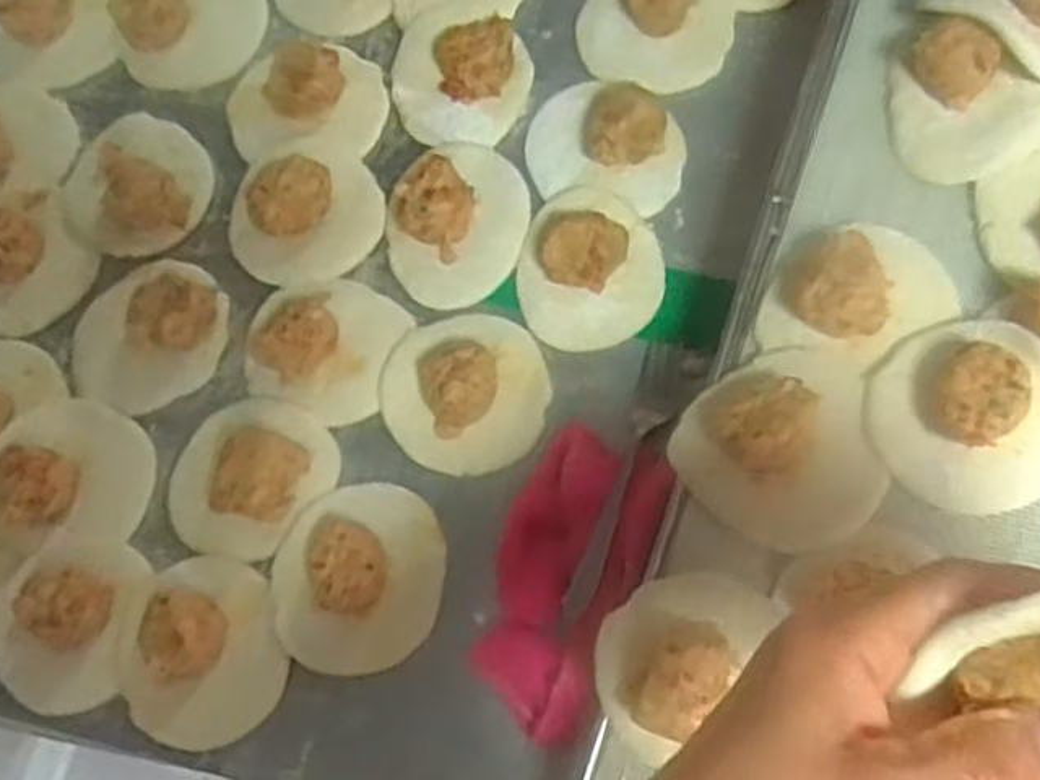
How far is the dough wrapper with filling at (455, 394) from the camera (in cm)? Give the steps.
Opposite edges: (378, 392), (553, 392)
Actual span ≈ 9.2 cm
Apparent span = 553 − 378 = 175 px
Focal length ≈ 1040 px
Depth = focal length × actual span ÷ apparent span = 1040 × 9.2 ÷ 175 = 54.7 cm
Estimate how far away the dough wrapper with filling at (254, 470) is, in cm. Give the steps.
Opposite edges: (307, 412), (184, 543)
Actual span ≈ 9.3 cm
Apparent span = √((307 − 184)² + (543 − 412)²) = 180 px
Depth = focal length × actual span ÷ apparent span = 1040 × 9.3 ÷ 180 = 53.7 cm
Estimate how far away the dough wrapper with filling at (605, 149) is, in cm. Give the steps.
Opposite edges: (523, 150), (687, 150)
Actual span ≈ 9.0 cm
Apparent span = 687 − 523 = 164 px
Depth = focal length × actual span ÷ apparent span = 1040 × 9.0 ÷ 164 = 57.1 cm
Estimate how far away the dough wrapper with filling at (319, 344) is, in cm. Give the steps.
Opposite edges: (251, 321), (380, 377)
Actual span ≈ 7.5 cm
Apparent span = √((380 − 251)² + (377 − 321)²) = 141 px
Depth = focal length × actual span ÷ apparent span = 1040 × 7.5 ÷ 141 = 55.3 cm
